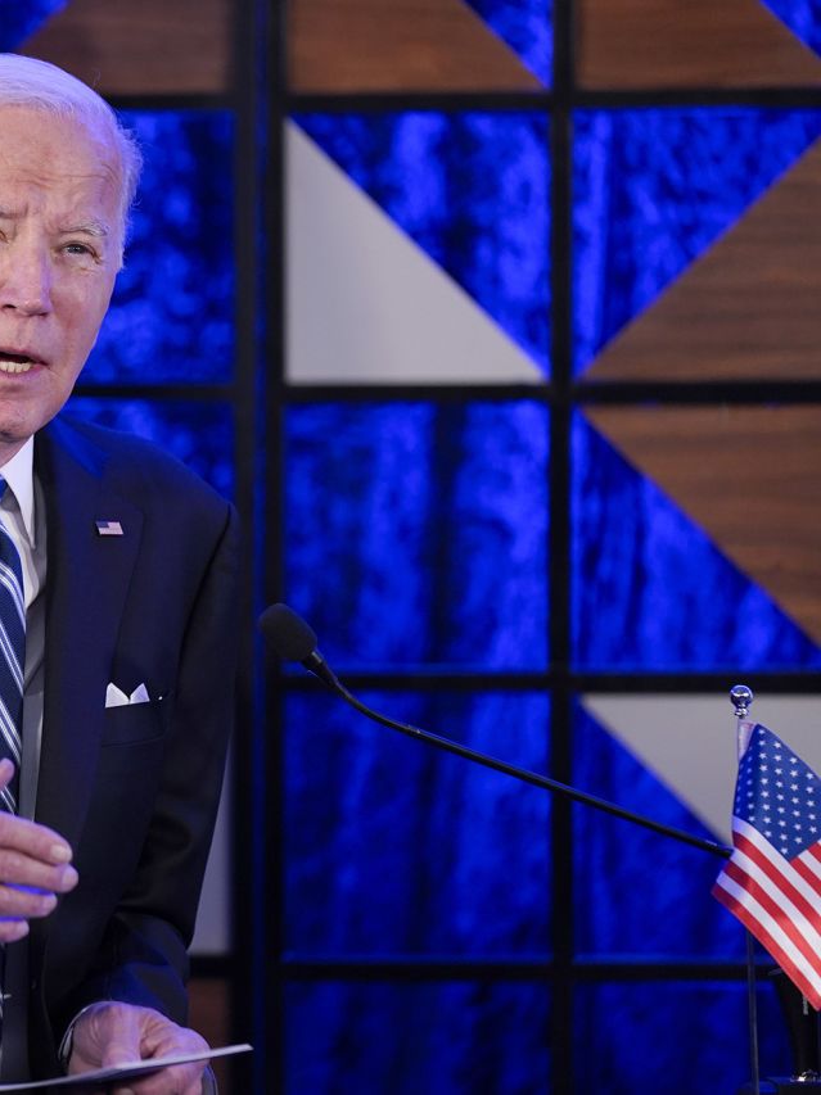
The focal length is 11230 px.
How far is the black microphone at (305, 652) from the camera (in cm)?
660.6
